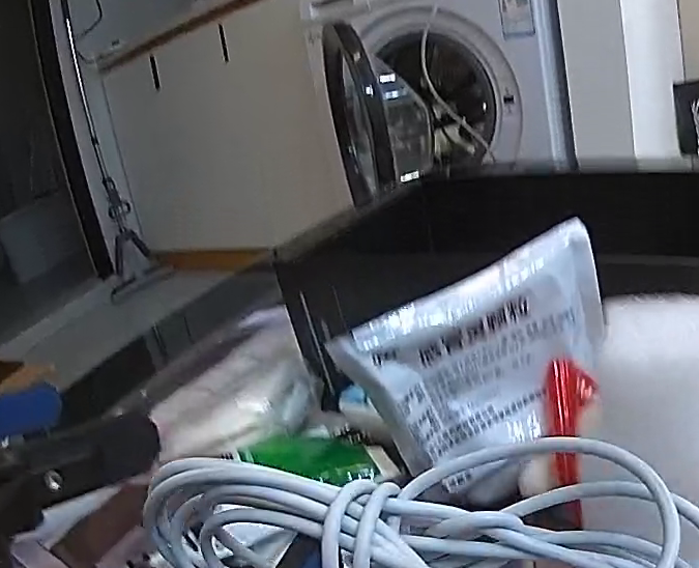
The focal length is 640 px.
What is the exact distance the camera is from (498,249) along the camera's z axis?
333mm

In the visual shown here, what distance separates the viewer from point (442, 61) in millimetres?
1312

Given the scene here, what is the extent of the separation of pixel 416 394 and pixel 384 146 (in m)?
0.952

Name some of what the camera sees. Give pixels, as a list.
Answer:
- open black box (548, 215)

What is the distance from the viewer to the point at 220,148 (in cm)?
201.7

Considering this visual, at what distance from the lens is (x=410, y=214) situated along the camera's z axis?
0.341m

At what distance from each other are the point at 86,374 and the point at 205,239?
6.094 ft

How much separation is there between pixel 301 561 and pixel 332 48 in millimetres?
1267

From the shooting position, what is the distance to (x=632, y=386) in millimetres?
132

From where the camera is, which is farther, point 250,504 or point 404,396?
point 404,396

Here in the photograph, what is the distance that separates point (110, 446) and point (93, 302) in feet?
7.794

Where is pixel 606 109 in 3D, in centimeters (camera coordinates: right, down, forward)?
(48.1, -35.7, 114.8)

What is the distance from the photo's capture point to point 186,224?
2.304 m

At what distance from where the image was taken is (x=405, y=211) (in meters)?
0.337

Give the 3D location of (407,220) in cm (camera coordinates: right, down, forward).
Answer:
(3.0, -3.4, 33.9)

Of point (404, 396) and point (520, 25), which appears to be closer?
point (404, 396)

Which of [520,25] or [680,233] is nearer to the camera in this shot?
[680,233]

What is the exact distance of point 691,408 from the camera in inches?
4.93
